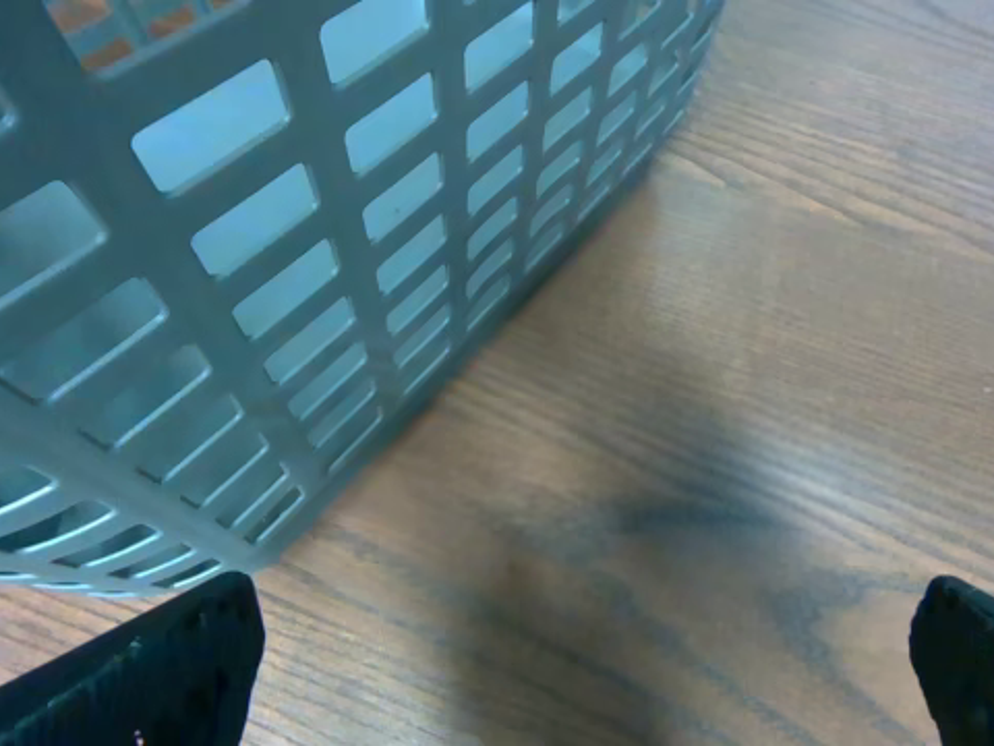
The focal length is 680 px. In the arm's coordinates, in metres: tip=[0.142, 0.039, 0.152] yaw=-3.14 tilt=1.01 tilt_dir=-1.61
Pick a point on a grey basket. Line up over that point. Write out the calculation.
Grey basket: at (133, 241)
Where the gripper would land: (546, 713)
Error right in the image ≈ -0.073 m
Error up in the image ≈ 0.052 m
Image right, in the arm's axes = (cos(yaw), sin(yaw)) = (cos(-3.14), sin(-3.14)) = (-1.000, -0.002)
Image up, in the arm's axes = (-sin(yaw), cos(yaw)) = (0.002, -1.000)
Move = error right × image right + error up × image up = -0.073 × (-1.000, -0.002) + 0.052 × (0.002, -1.000) = (0.073, -0.052) m
Target = tip + move = (0.142, 0.039) + (0.073, -0.052) = (0.215, -0.013) m
Length of the move = √(0.073² + (-0.052)²) = 0.090 m
Lined up to begin with (within 0.02 m)? 0.090 ≥ 0.02, so no
